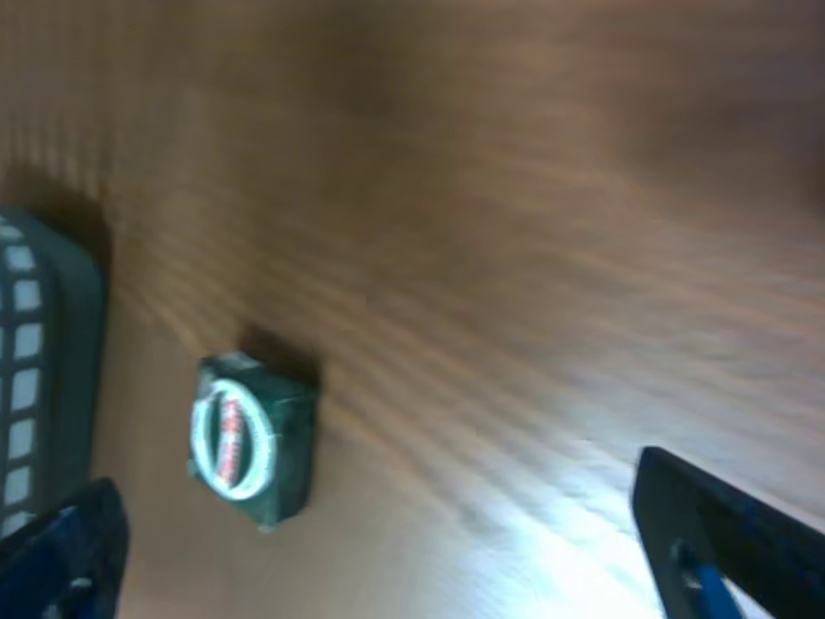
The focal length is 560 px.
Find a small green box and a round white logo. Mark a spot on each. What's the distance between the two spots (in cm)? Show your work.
Small green box: at (253, 415), depth ≈ 24.8 cm
Round white logo: at (234, 447), depth ≈ 25.9 cm
Difference across the image ≈ 2.1 cm
Depth difference = 25.9 − 24.8 = 1.1 cm
Straight-line distance = √(difference across the image² + depth difference²) = √(2.1² + 1.1²) = 2.4 cm
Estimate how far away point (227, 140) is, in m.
0.287
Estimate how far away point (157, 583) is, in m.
0.362
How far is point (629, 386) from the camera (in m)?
0.169
